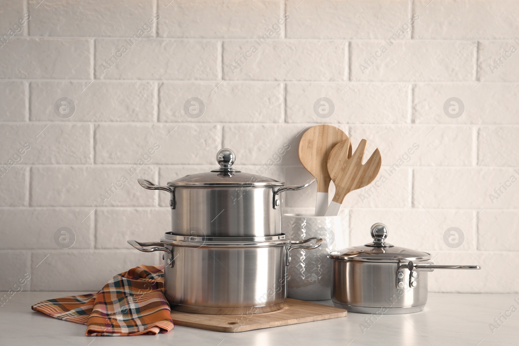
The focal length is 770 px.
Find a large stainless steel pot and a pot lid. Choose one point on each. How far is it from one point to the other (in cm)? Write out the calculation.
Large stainless steel pot: pixel (225, 273), depth ≈ 121.5 cm
Pot lid: pixel (224, 174), depth ≈ 126.1 cm
Difference across the image ≈ 15.6 cm
Depth difference = 126.1 - 121.5 = 4.6 cm
Straight-line distance = sqrt(difference across the image^2 + depth difference^2) = sqrt(15.6^2 + 4.6^2) = 16.3 cm
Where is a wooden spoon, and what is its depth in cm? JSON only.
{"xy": [319, 158], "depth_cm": 147.5}
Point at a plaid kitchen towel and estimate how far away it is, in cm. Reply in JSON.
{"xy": [118, 305], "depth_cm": 124.1}
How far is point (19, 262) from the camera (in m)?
1.479
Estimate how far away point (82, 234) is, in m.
1.486
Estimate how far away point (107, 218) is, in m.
1.487
